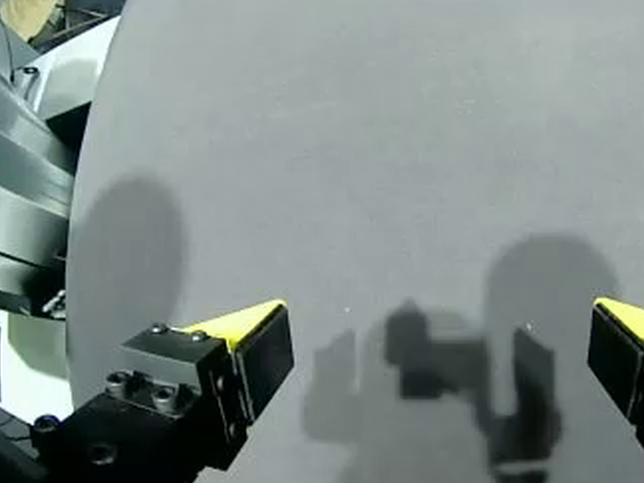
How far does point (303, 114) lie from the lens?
0.274m

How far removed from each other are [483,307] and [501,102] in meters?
0.125

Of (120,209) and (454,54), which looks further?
(120,209)

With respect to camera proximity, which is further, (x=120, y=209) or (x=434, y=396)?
(x=120, y=209)

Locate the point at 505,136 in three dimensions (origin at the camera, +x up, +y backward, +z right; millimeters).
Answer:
(61, -224, 107)

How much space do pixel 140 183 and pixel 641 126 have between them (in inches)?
14.12

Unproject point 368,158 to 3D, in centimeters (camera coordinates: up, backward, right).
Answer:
(5.1, -25.2, 2.8)

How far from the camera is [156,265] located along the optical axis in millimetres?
290

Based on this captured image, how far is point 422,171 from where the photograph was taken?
238 mm

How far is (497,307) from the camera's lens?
0.687 feet

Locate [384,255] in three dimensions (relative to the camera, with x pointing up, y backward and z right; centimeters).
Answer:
(-0.8, -23.6, 3.5)

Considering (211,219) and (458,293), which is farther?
(211,219)

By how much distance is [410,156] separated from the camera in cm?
24.3

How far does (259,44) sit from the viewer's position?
30.2 centimetres

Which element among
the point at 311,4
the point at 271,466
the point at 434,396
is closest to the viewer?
the point at 434,396

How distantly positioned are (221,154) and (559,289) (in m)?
0.234

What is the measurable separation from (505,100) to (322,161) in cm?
12.1

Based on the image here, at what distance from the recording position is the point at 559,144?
0.695ft

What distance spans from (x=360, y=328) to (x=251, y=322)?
0.453 feet

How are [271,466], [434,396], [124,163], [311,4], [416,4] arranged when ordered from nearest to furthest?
1. [434,396]
2. [271,466]
3. [416,4]
4. [311,4]
5. [124,163]

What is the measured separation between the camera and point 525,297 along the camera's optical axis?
0.205 meters

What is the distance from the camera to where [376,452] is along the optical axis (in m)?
0.217

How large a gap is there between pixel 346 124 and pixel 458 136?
0.072 m
